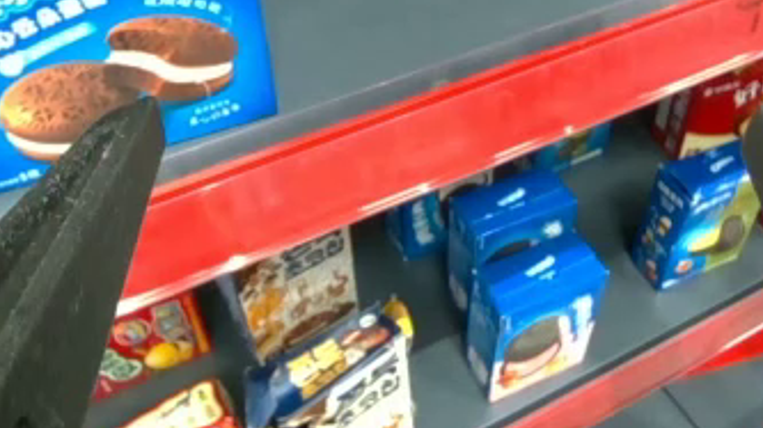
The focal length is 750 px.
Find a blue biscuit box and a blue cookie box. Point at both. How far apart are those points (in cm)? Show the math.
Blue biscuit box: pixel (702, 202), depth ≈ 63.6 cm
Blue cookie box: pixel (518, 209), depth ≈ 61.6 cm
Gap in the image plane ≈ 16.0 cm
Depth gap = 63.6 − 61.6 = 2.0 cm
Total distance = √(gap in the image plane² + depth gap²) = √(16.0² + 2.0²) = 16.1 cm
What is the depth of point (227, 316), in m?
0.69
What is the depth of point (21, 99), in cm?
24.0
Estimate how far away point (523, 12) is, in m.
0.33
